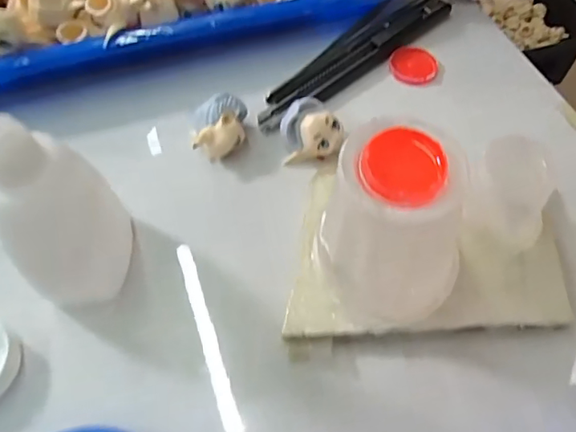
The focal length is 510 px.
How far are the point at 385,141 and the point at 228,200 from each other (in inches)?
3.86

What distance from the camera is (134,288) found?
211 millimetres

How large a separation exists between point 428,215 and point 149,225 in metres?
0.128

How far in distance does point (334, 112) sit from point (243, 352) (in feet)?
0.399

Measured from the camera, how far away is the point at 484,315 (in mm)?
188

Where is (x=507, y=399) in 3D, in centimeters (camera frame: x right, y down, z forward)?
(7.8, 6.4, 18.0)

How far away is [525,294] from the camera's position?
0.626 ft

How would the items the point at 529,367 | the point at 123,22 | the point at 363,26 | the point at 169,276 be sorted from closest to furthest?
the point at 529,367 < the point at 169,276 < the point at 123,22 < the point at 363,26

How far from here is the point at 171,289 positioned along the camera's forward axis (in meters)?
0.212

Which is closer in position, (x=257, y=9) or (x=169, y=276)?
(x=169, y=276)

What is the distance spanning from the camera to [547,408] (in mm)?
175

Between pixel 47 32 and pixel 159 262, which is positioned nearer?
pixel 159 262

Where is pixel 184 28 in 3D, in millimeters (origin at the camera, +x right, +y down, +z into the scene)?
(-50, -92, 245)

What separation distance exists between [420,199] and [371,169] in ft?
0.055

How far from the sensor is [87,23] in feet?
0.823

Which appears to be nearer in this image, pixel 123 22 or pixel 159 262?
pixel 159 262

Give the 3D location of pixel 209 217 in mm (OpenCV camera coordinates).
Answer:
(-33, 0, 227)

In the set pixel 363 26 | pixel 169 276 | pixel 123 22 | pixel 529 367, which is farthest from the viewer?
pixel 363 26

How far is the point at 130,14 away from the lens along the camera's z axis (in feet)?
0.795

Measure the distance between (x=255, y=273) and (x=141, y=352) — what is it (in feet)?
0.163

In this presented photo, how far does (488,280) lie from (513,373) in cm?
3.4

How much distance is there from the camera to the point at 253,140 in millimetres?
243

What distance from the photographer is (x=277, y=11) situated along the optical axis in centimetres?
25.2
